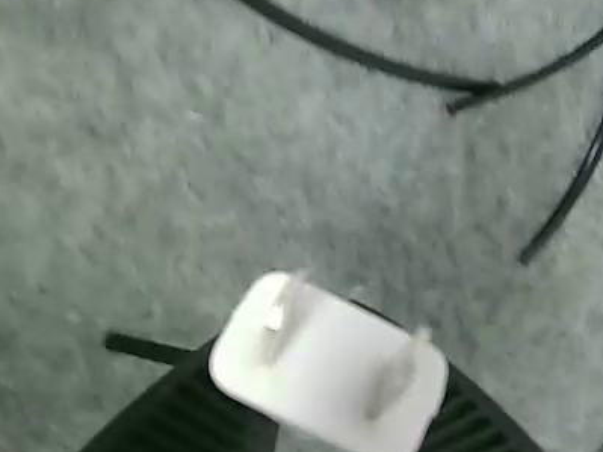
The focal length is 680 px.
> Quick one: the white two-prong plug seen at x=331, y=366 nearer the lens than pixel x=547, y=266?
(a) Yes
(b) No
(a) Yes
